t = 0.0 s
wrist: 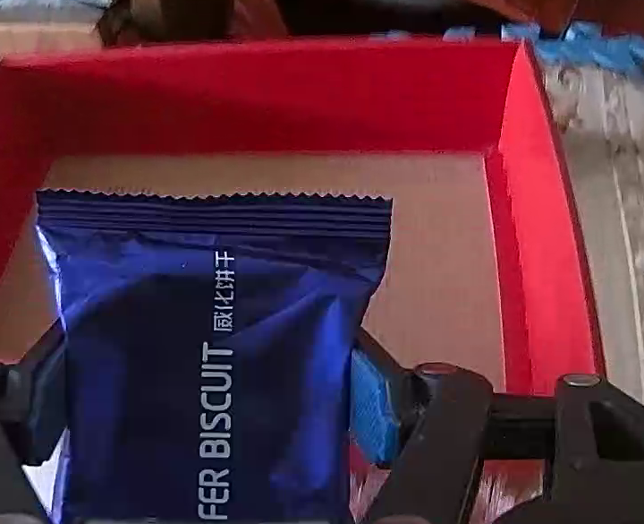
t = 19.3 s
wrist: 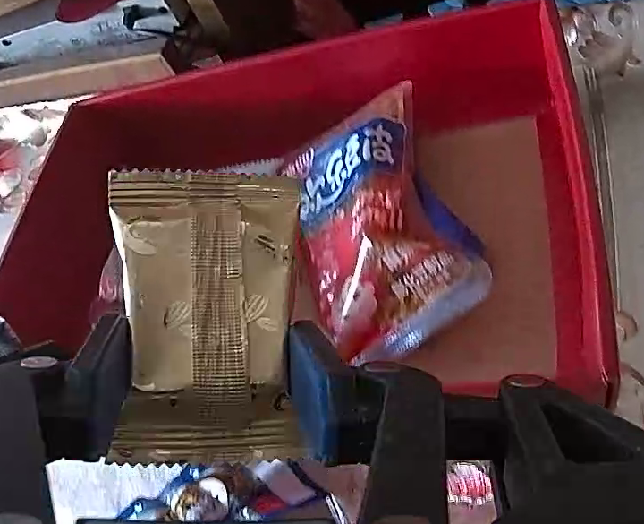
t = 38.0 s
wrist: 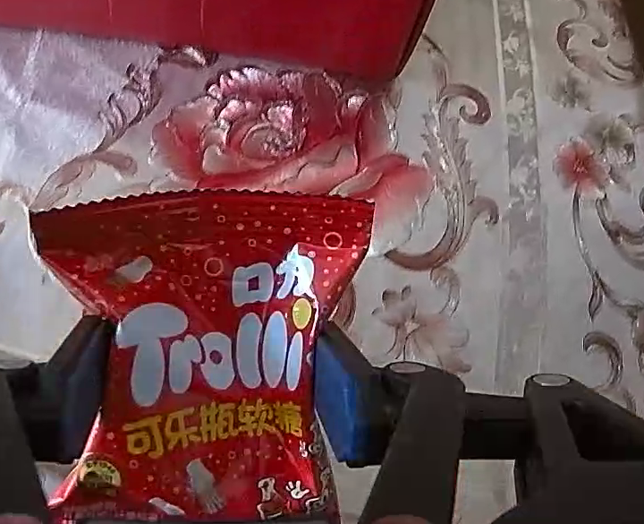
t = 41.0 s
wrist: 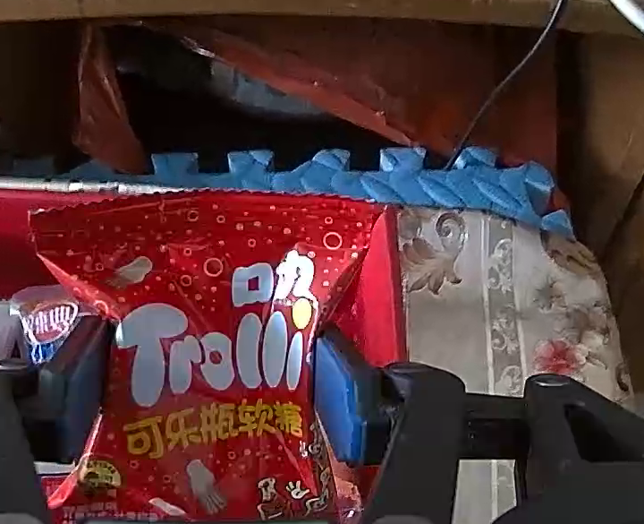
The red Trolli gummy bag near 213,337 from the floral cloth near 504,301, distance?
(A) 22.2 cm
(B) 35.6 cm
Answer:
A
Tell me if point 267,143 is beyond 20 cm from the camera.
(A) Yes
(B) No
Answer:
A
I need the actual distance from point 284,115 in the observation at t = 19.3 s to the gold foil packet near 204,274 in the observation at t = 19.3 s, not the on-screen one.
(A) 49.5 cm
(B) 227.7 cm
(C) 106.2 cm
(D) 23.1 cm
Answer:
D
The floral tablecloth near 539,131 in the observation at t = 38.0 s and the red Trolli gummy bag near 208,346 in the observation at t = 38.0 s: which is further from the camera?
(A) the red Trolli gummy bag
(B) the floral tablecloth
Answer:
B
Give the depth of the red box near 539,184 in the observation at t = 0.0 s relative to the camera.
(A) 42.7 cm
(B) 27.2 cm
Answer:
B
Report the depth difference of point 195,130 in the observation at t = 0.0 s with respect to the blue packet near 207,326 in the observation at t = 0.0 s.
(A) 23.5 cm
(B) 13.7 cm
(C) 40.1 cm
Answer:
A
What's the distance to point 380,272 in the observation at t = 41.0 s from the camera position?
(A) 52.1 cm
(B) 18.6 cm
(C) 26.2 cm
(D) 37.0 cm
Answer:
C
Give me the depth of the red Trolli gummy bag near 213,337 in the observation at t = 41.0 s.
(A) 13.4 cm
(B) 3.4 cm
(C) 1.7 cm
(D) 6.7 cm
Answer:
A
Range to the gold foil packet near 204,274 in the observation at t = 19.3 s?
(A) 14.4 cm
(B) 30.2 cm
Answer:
A
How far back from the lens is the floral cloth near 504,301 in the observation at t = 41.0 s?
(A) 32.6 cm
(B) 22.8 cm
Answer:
A
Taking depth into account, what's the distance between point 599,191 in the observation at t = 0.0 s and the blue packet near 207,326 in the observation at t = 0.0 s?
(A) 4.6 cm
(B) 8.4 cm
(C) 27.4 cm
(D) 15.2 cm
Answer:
C
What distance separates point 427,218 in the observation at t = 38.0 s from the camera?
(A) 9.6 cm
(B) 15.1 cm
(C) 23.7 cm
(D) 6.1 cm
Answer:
C
